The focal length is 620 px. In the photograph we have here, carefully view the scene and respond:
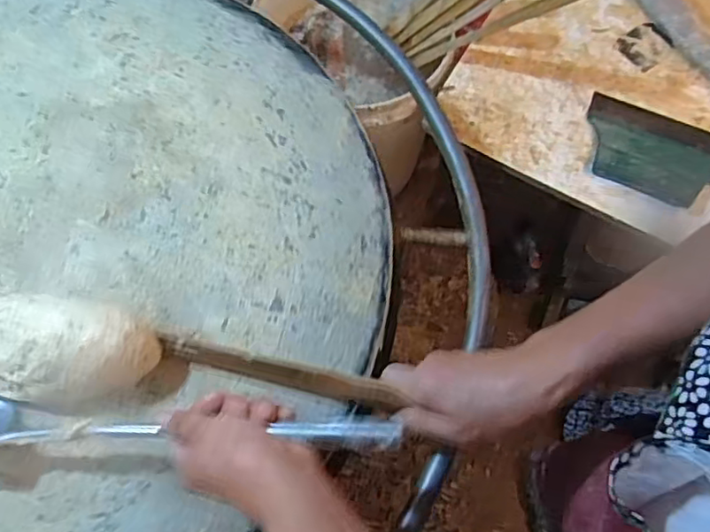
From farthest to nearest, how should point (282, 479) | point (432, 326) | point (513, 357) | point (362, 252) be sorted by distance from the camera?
1. point (432, 326)
2. point (362, 252)
3. point (513, 357)
4. point (282, 479)

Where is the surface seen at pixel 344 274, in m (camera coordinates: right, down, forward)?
(-0.009, 0.008, 0.542)

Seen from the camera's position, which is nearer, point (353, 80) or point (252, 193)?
point (252, 193)

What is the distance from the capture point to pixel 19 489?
1.538 feet

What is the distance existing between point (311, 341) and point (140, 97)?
29.3cm

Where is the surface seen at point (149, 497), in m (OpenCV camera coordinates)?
(-0.156, 0.176, 0.471)

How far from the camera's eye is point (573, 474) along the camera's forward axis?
61.6 cm

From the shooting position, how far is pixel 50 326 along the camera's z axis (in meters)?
0.453

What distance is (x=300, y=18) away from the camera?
3.116 ft

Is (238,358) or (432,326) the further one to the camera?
(432,326)

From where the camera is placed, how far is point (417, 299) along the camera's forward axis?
46.09 inches

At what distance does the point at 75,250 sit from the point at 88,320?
11.1cm

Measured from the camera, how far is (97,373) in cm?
46.8

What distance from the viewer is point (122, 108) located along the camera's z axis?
59.5cm

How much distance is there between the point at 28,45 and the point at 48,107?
0.262 feet

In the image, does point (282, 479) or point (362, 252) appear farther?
point (362, 252)

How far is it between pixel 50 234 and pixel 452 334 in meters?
0.778

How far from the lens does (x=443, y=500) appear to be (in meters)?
1.243

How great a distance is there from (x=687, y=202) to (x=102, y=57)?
0.675m

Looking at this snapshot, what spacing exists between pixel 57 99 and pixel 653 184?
0.672m

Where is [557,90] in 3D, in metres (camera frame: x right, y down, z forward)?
(0.269, -0.232, 0.828)

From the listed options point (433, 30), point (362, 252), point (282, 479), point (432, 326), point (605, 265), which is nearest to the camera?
point (282, 479)

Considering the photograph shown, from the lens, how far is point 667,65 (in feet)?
2.756
